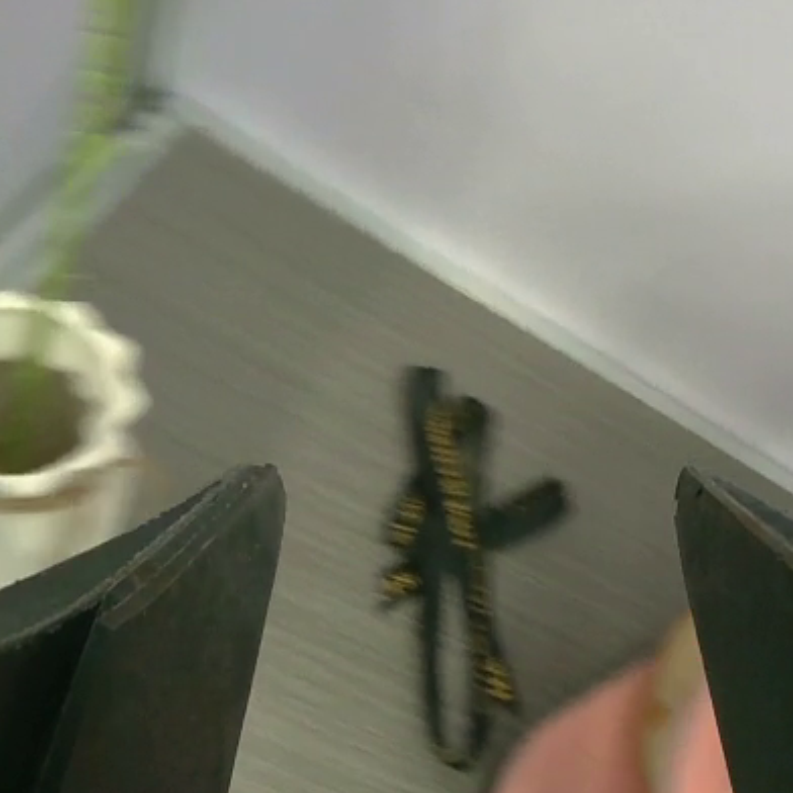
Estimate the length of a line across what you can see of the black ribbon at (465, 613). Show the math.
True size: about 24.5 cm
Endpoints: (447, 762), (489, 421)
Size in the image = sqrt((489 - 447)^2 + (762 - 421)^2) = 344 px
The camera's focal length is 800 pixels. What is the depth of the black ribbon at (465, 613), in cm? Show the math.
Distance = focal length * true size / size in the image = 800 * 24.5 / 344 = 57.0 cm
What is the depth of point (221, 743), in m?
0.12
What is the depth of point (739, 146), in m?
0.56
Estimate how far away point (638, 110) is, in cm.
55.7
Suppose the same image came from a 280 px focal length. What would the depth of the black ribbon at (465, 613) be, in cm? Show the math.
Distance = focal length * true size / size in the image = 280 * 24.5 / 344 = 19.9 cm
